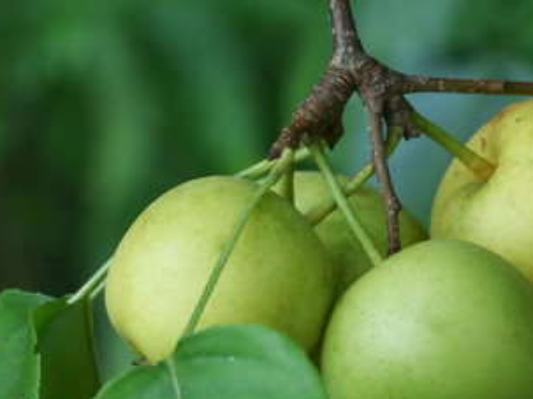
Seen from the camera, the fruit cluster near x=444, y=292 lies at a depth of 0.335 m.
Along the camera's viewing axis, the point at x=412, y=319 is 0.335 m out.
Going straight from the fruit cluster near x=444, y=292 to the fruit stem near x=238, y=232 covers 0.042 m.
